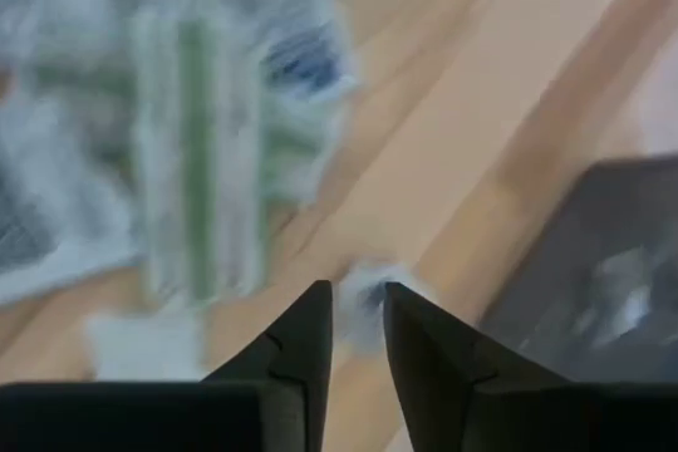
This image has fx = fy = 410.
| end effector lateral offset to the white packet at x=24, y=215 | Left: 8 cm |
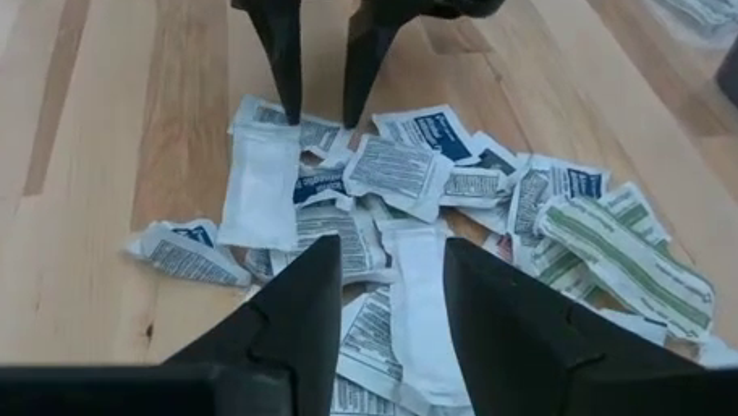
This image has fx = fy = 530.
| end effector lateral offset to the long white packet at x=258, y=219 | Left: 5 cm |
